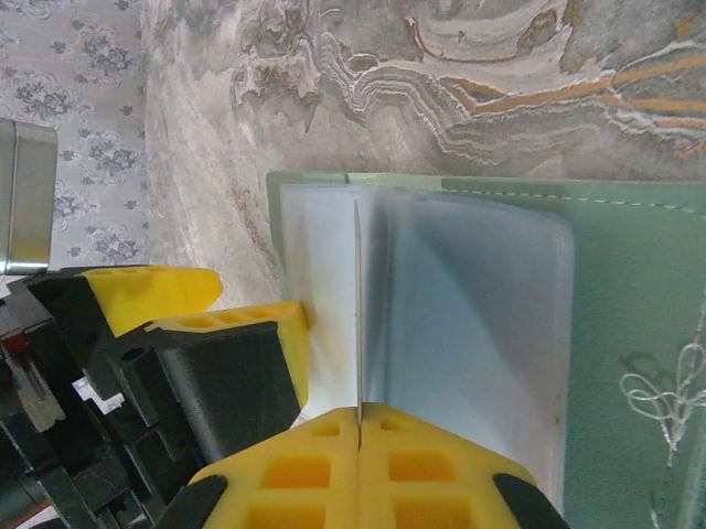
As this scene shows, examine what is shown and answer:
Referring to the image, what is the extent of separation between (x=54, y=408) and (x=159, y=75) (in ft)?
1.243

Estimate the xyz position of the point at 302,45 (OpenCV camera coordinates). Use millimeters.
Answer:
(-21, -89, 174)

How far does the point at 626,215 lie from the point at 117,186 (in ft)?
1.919

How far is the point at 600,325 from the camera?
0.083 meters

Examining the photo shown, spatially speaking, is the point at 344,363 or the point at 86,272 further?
the point at 86,272

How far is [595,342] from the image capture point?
0.084 meters

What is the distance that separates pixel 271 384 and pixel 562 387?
88 mm

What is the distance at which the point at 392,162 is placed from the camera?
0.133 metres

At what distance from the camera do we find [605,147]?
8.1 cm

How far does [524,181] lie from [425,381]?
6.3 centimetres

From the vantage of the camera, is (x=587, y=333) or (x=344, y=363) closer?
(x=587, y=333)

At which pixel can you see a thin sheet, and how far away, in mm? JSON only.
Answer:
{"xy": [357, 298], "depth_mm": 142}

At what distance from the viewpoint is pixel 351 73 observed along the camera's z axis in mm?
148

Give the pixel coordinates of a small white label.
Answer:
(86, 388)

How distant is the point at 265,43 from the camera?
0.669 ft

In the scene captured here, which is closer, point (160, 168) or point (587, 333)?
point (587, 333)

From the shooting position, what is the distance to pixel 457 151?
111 mm

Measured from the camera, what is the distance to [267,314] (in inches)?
6.09

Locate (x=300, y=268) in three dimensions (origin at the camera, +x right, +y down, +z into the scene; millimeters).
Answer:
(-22, 1, 177)
